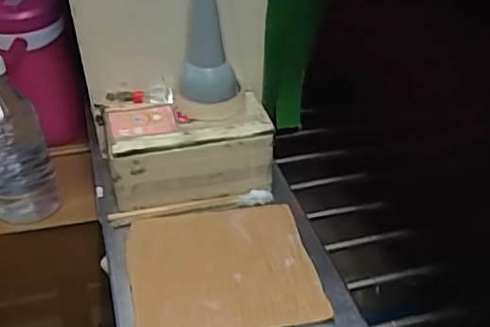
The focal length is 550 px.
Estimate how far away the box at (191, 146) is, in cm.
66.7
